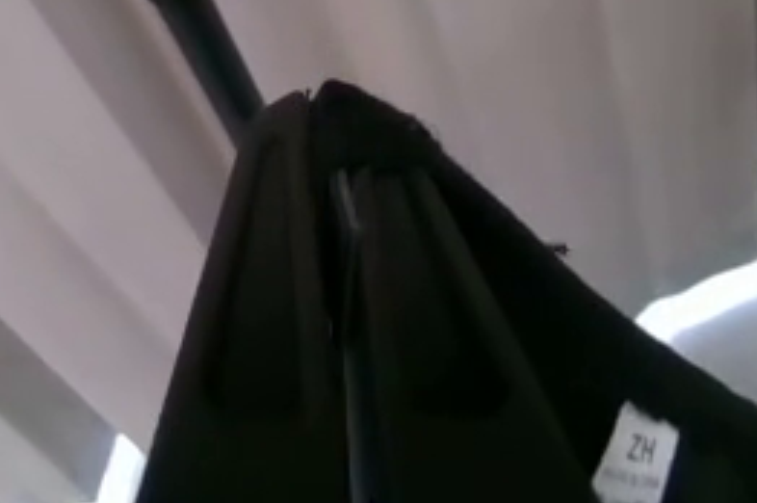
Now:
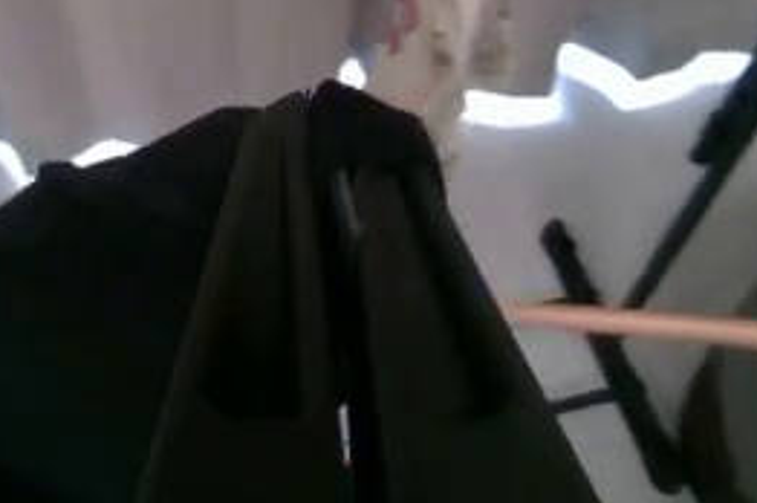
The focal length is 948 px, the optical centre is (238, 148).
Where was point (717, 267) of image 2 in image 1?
out of view
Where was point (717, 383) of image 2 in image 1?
out of view
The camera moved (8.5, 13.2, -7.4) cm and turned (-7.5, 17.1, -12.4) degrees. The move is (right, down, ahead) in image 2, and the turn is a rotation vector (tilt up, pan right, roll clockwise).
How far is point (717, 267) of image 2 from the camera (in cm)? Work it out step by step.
Same point in image 1: out of view, so can't triangulate
Depth by eye ≈ 143.2 cm
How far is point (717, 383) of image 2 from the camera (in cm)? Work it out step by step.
Same point in image 1: out of view, so can't triangulate
Depth by eye ≈ 112.6 cm
